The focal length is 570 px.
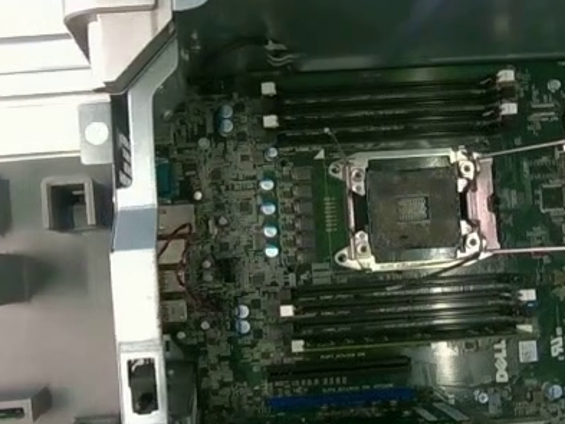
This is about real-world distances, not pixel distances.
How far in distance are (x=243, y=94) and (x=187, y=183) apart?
67mm

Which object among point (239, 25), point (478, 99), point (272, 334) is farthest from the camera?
point (478, 99)

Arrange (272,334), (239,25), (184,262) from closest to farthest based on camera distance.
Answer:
1. (239,25)
2. (184,262)
3. (272,334)

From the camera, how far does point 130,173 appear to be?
0.22 metres

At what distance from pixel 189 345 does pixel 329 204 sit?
0.409ft

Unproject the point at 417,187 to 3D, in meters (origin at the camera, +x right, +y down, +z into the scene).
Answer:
(0.084, -0.015, 0.371)

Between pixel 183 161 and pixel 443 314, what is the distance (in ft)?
0.62

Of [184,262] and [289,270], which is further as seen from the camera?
[289,270]

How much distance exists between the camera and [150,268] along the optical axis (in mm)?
201

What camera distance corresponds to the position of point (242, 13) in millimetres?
263

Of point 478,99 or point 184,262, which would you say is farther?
point 478,99

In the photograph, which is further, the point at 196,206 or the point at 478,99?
the point at 478,99

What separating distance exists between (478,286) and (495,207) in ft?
0.17

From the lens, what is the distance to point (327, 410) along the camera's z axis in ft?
1.10

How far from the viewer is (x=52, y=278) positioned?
1.156 feet

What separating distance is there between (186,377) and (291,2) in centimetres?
20.4

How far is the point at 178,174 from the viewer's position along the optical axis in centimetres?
35.6

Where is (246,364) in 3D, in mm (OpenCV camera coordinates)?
(-22, 95, 351)

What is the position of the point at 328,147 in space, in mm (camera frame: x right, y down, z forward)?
(28, -41, 368)

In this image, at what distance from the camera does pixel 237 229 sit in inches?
14.06

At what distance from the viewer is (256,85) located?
1.193 feet

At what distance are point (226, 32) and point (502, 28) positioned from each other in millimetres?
155

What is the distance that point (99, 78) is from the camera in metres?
0.21
